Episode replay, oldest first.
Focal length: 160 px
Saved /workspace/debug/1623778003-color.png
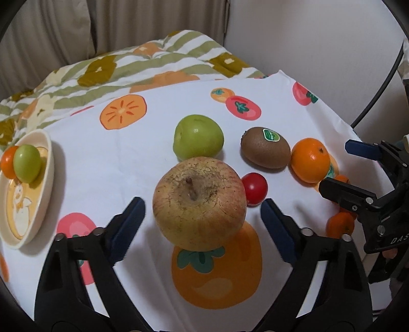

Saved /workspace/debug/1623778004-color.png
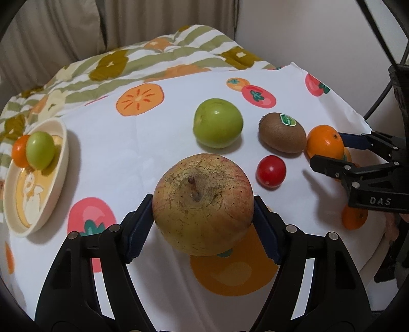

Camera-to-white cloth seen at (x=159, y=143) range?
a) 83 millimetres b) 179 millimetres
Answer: b
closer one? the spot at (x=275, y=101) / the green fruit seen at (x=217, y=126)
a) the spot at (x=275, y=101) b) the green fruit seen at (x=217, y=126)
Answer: b
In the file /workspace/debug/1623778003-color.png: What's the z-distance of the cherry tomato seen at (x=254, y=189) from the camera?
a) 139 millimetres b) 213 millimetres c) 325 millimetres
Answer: a
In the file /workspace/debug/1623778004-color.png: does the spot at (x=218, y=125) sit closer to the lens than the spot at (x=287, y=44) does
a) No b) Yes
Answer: b
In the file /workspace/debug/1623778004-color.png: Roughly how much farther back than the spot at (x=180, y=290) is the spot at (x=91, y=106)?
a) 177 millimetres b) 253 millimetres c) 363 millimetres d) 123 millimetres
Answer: d
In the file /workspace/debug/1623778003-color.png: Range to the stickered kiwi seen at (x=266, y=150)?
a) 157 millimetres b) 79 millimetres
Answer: a
